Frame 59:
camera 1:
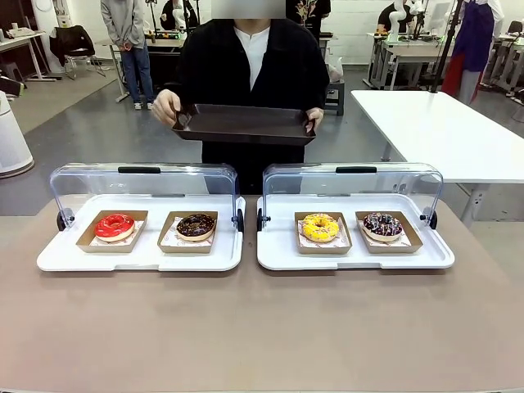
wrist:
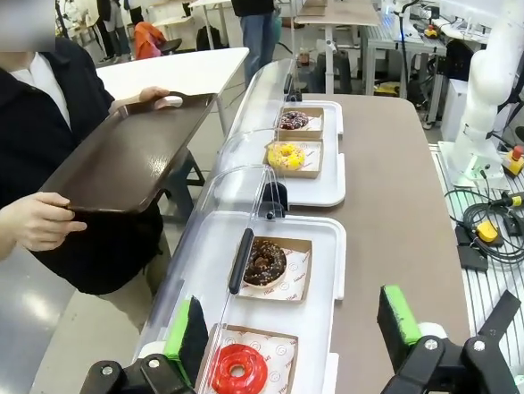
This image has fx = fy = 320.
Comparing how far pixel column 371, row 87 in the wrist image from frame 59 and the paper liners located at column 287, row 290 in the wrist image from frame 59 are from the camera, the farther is pixel column 371, row 87 in the wrist image from frame 59.
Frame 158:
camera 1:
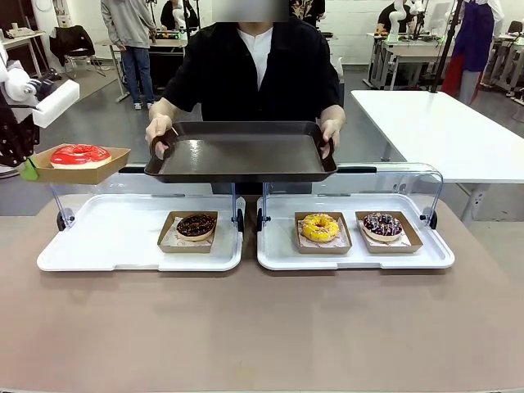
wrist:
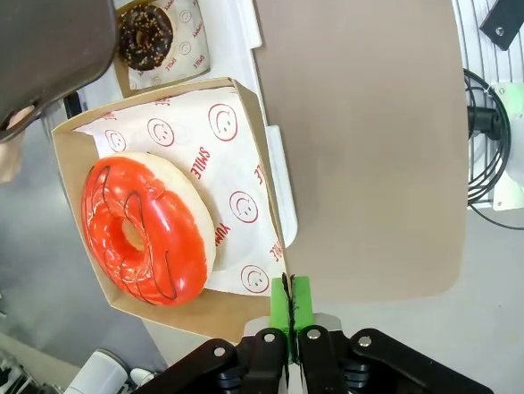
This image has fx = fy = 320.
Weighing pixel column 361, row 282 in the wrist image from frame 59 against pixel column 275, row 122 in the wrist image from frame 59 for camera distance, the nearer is pixel column 361, row 282 in the wrist image from frame 59.
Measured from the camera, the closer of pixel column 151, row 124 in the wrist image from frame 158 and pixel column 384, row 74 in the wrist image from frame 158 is pixel column 151, row 124 in the wrist image from frame 158.
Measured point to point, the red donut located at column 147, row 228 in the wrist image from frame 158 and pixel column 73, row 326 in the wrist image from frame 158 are 3171 millimeters apart.
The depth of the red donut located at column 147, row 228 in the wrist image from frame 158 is 145 millimeters.
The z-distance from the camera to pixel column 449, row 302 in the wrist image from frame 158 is 1341 millimeters.
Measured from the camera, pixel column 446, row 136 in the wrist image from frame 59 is 2025 millimeters away.
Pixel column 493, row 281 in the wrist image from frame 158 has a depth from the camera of 1233 millimeters.
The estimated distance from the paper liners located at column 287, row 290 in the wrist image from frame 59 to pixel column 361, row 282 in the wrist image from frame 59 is 139 millimeters.
